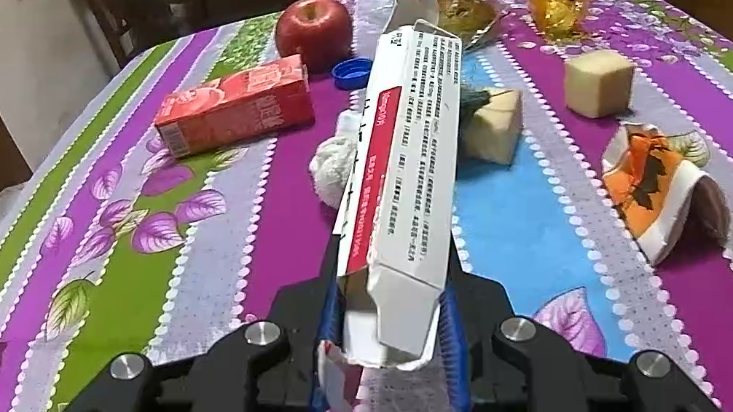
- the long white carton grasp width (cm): 2.6
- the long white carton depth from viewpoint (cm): 11.3
